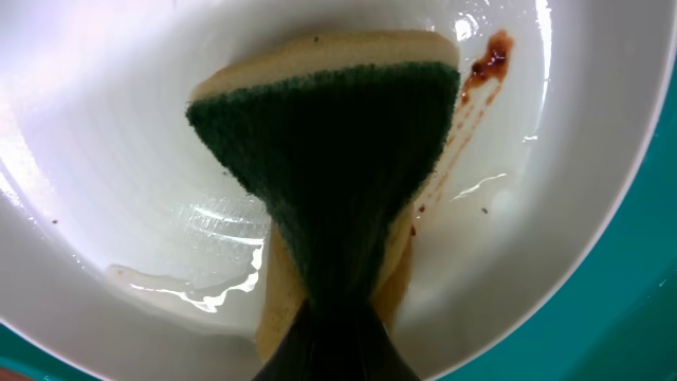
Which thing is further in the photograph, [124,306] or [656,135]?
[124,306]

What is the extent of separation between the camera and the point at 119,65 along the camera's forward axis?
0.307ft

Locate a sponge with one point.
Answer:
[329, 138]

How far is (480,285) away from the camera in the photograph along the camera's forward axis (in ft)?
0.341

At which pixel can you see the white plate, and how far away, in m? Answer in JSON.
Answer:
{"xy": [126, 126], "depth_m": 0.099}

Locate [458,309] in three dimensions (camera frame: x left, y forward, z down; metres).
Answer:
(-0.038, 0.107, 0.038)

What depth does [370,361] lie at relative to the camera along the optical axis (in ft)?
0.198

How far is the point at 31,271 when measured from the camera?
0.358 ft

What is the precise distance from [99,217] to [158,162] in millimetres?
28

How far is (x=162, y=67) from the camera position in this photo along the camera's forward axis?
3.68 inches

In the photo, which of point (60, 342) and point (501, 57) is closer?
point (501, 57)

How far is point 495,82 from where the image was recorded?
0.288 ft

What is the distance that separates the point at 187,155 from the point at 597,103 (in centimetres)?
11.0

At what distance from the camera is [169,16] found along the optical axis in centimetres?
9.0

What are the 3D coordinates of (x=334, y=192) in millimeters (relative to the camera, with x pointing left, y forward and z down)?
(0, 82, 1)

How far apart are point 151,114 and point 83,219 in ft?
0.141

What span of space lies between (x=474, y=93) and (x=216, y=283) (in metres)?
0.097

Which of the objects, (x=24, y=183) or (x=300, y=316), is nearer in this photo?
(x=300, y=316)

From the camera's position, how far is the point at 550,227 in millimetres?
92
